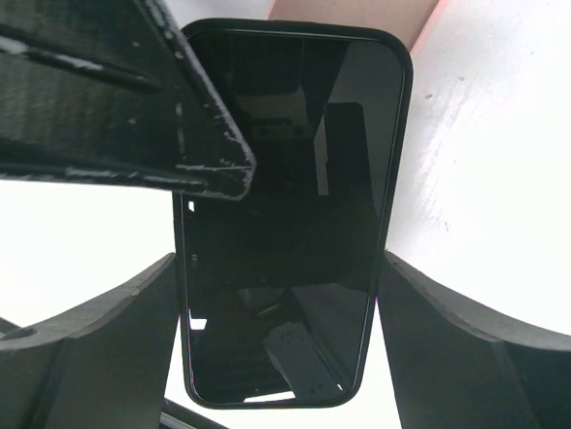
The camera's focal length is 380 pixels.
Please verify whether the lens is less than 100 mm from the spot at pixel (84, 196). no
Looking at this photo, what's the depth of the spot at pixel (259, 195)? No need to be exact. 131 mm
Work out how far the spot at pixel (226, 246) is from the camera's viewpoint. No need to be exact. 137 mm
